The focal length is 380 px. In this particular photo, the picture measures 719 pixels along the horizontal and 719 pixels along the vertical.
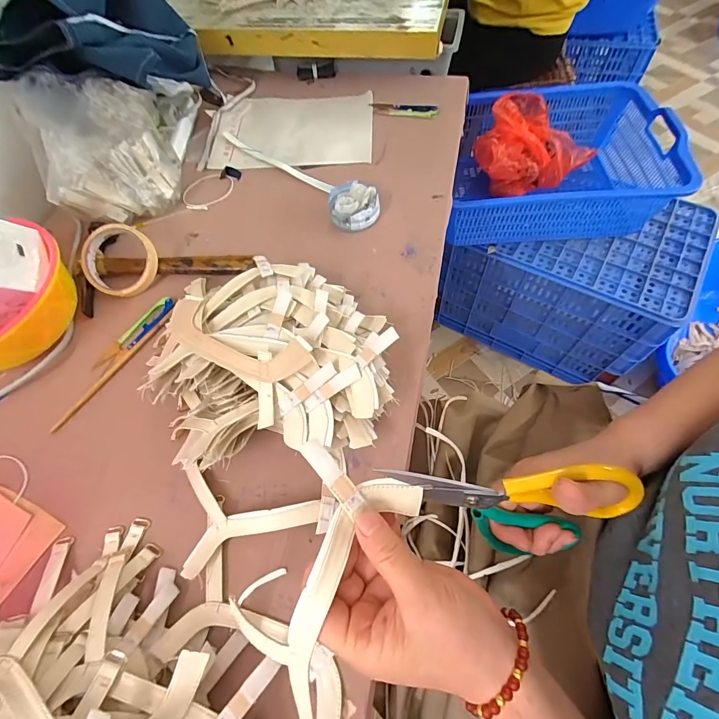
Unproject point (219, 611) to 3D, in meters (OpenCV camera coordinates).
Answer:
(-0.119, 0.215, 0.320)

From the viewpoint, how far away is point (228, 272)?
0.492m

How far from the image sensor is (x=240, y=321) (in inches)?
14.91

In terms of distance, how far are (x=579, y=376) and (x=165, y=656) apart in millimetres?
1125

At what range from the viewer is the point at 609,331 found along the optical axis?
0.916m

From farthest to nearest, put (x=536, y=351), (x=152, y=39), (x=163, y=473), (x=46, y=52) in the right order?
(x=536, y=351) > (x=152, y=39) > (x=46, y=52) > (x=163, y=473)

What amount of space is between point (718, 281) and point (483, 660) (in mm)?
1438

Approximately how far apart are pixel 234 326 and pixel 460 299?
34.20 inches

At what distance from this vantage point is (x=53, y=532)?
0.361 meters

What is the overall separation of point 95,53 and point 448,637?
681 millimetres

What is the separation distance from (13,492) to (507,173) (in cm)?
100.2

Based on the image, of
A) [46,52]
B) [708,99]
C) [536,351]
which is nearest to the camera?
[46,52]

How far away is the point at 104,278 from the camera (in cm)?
49.8

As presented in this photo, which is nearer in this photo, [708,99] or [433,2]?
[433,2]

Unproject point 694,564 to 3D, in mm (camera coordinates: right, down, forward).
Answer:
(188, 115, 210)

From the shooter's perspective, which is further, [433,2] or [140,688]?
[433,2]

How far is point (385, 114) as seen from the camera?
0.656 m

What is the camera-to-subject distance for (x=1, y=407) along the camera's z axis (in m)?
0.421

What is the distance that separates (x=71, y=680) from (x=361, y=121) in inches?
30.33

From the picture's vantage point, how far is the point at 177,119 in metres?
0.616

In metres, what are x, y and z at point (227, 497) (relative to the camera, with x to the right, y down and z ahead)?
(-0.129, 0.135, 0.369)

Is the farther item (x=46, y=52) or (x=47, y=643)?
(x=46, y=52)

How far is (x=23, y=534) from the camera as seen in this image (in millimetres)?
362
